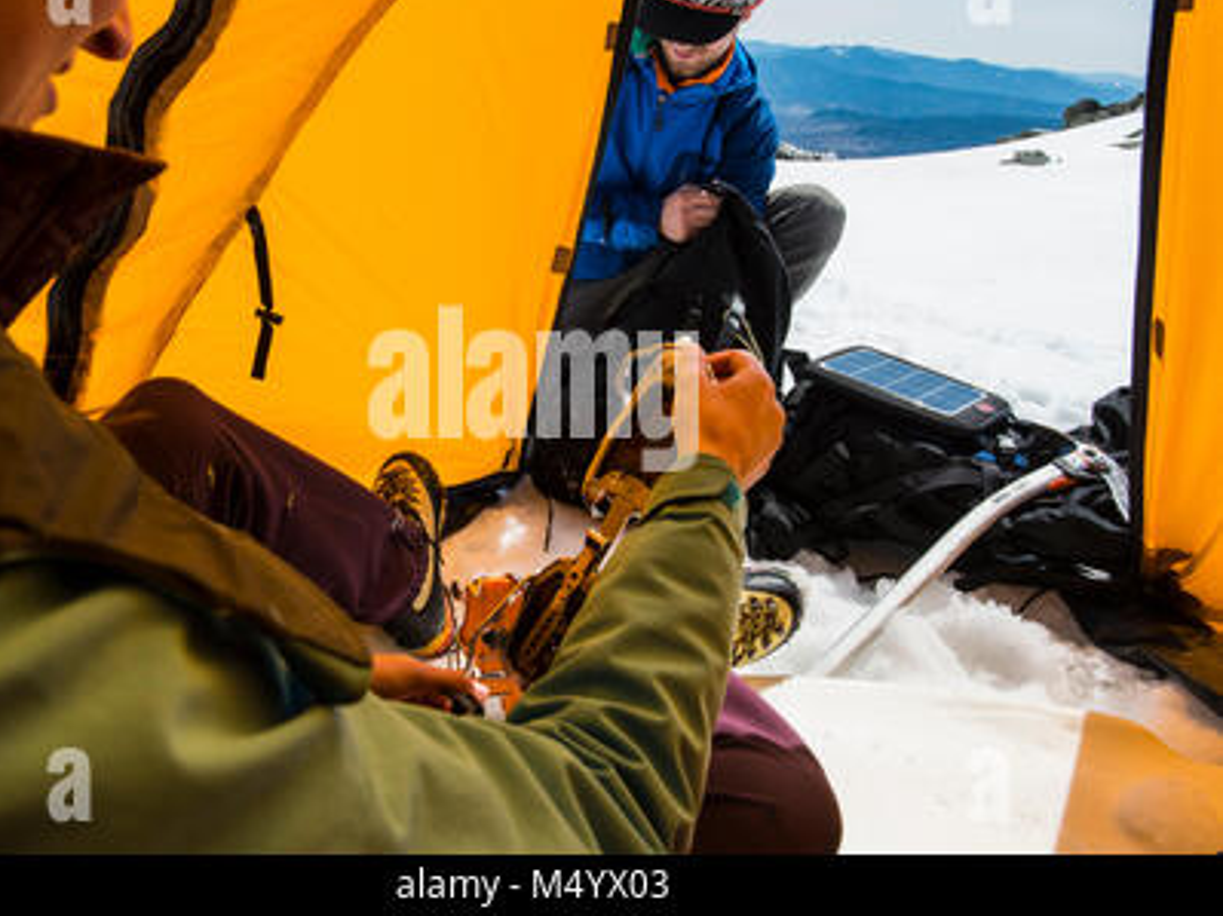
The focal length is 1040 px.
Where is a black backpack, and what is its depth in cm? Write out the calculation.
Location: (939, 488)
Opposite edges: (770, 470), (1126, 519)
Apparent span = √((1126 - 770)² + (519 - 470)²) = 359 px
Actual span ≈ 52.8 cm
Distance = focal length × actual span / apparent span = 1040 × 52.8 / 359 = 153.0 cm
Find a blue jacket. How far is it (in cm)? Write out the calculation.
Location: (672, 157)
Opposite edges: (574, 264), (755, 75)
Apparent span = √((755 - 574)² + (264 - 75)²) = 262 px
Actual span ≈ 45.2 cm
Distance = focal length × actual span / apparent span = 1040 × 45.2 / 262 = 179.4 cm
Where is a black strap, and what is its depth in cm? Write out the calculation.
Location: (265, 295)
Opposite edges: (259, 209), (265, 375)
Apparent span = √((265 - 259)² + (375 - 209)²) = 166 px
Actual span ≈ 23.2 cm
Distance = focal length × actual span / apparent span = 1040 × 23.2 / 166 = 145.3 cm
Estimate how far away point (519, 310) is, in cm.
161.5
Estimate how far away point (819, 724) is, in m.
1.178
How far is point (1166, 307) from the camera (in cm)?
128.1
